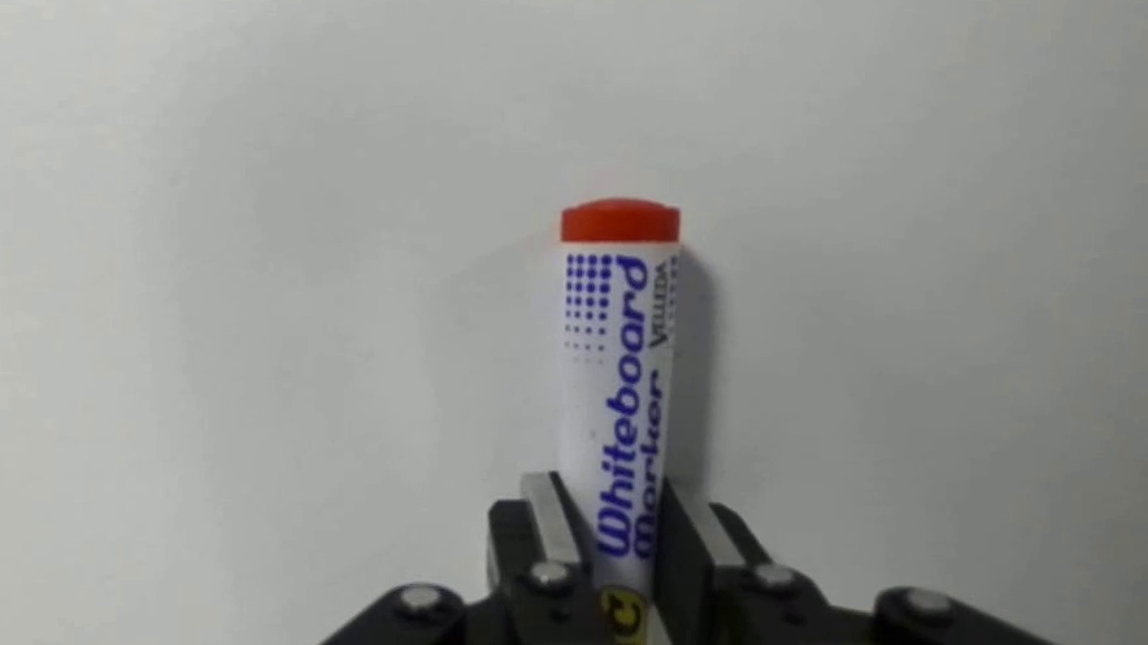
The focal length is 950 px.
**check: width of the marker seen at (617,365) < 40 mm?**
Yes.

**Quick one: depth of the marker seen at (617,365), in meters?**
0.157

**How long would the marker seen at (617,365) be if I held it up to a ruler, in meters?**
0.065

